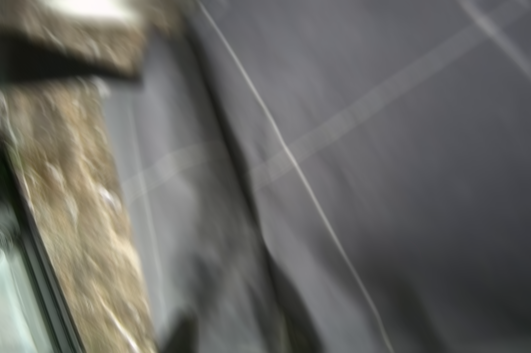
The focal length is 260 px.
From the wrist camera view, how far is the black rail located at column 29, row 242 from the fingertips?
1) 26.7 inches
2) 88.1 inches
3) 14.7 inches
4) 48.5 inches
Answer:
3
